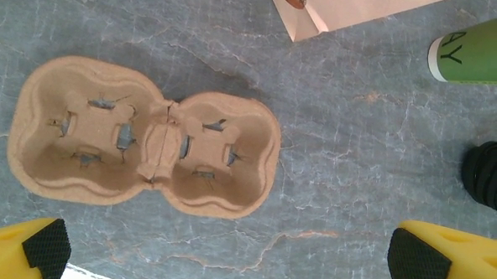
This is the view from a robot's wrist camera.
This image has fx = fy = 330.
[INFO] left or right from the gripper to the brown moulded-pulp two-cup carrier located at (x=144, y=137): Left
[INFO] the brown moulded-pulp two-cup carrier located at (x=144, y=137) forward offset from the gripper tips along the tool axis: 6.2 in
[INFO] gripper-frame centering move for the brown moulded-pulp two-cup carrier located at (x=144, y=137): Left: 2.6 in and down: 2.3 in
